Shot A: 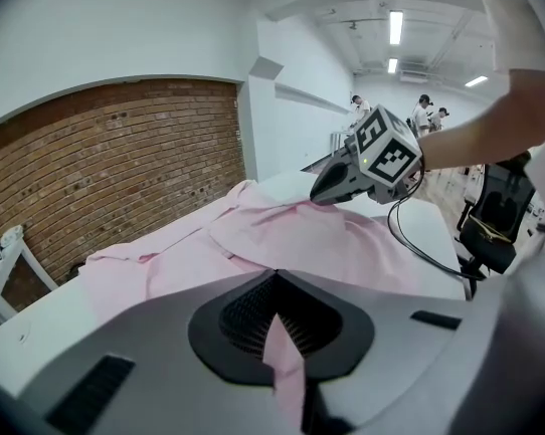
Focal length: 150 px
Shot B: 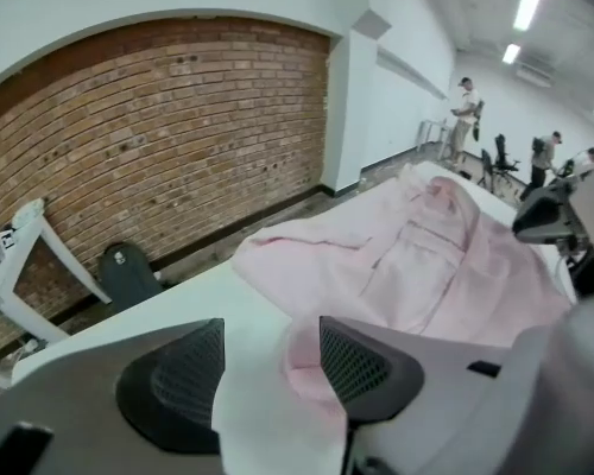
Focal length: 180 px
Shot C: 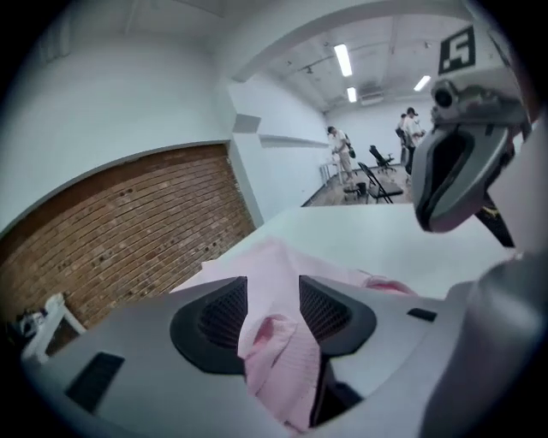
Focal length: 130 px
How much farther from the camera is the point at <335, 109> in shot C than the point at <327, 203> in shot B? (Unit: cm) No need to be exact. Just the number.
264
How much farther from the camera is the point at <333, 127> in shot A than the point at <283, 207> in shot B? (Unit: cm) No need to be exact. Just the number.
198
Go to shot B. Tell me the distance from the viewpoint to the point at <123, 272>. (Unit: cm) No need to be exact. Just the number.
73
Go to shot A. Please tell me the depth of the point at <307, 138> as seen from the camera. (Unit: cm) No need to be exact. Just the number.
263
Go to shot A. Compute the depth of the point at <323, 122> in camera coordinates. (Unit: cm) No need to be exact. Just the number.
299
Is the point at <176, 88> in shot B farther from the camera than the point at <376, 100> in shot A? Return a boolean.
False
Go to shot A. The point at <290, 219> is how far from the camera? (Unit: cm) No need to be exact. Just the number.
32
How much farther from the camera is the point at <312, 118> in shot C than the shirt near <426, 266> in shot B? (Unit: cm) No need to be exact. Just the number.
330
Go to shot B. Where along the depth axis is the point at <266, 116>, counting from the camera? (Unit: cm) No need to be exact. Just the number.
105
